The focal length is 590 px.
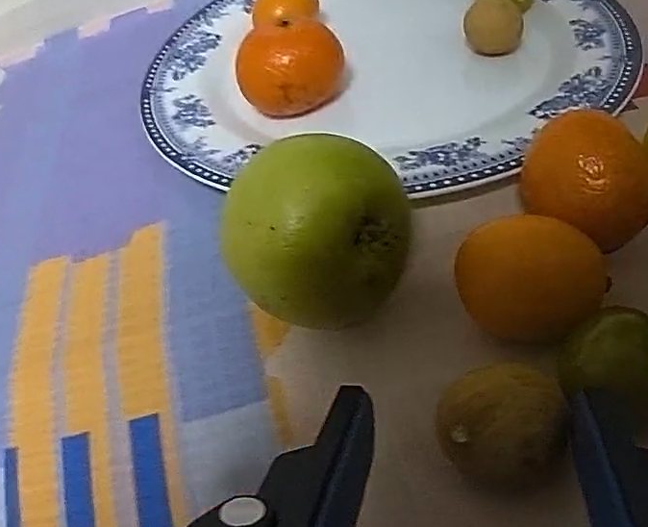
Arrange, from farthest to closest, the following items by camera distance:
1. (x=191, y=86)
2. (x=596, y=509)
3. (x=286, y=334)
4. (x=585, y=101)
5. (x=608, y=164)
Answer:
(x=191, y=86) > (x=585, y=101) > (x=286, y=334) > (x=608, y=164) > (x=596, y=509)

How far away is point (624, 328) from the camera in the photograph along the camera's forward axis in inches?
4.64

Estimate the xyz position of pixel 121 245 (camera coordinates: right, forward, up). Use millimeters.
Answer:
(-73, 202, 6)

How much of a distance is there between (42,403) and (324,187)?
0.363ft

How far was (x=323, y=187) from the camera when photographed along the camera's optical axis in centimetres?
13.6

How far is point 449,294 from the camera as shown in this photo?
0.530 ft

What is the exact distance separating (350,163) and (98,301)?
10.1 cm

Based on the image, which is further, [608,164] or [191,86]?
[191,86]

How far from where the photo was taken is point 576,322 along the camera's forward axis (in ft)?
0.428

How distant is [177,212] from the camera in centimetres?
20.7

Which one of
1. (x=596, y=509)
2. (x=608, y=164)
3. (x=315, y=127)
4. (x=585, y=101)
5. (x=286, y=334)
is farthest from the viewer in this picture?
(x=315, y=127)

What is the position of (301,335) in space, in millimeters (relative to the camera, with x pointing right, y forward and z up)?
(-7, 163, -20)

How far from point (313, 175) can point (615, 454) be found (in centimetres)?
8.9

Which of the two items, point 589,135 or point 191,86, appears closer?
point 589,135

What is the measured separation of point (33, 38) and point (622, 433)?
37.3 cm

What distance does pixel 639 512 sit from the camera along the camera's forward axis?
0.069m

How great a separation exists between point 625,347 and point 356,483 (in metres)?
0.066

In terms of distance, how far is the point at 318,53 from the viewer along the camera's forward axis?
0.693 ft

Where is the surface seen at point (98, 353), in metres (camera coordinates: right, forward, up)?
(-0.071, 0.173, -0.027)

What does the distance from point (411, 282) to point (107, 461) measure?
100 mm

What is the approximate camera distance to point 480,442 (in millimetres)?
113

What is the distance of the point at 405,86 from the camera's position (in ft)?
0.753

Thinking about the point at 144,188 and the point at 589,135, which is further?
the point at 144,188
